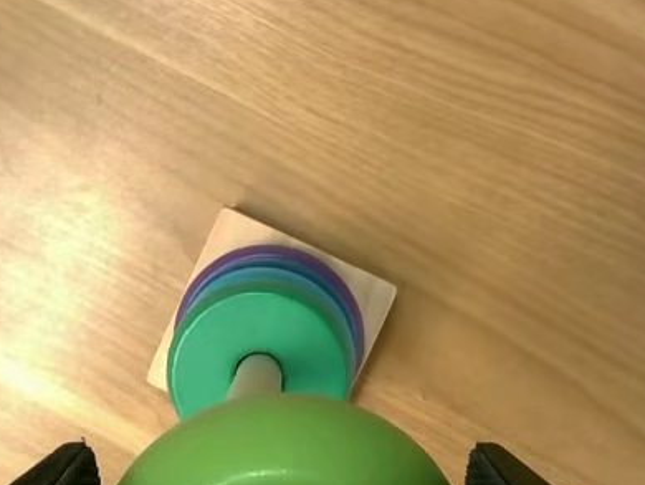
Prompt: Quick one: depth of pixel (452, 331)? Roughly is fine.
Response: 12 inches

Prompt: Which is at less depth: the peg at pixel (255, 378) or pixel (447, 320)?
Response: The peg at pixel (255, 378)

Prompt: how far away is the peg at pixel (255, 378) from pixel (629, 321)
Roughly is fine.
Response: 8 inches

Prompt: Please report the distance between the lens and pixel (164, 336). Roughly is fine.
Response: 11 inches

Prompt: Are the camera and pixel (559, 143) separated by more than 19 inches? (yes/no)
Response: No

